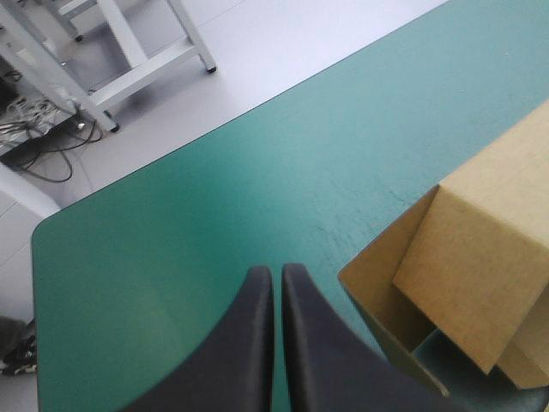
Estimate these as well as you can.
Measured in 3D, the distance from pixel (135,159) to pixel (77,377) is 137.1 cm.
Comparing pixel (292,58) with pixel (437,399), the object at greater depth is pixel (292,58).
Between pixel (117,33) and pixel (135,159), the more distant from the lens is pixel (117,33).
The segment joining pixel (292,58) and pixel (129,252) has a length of 139.7 cm.
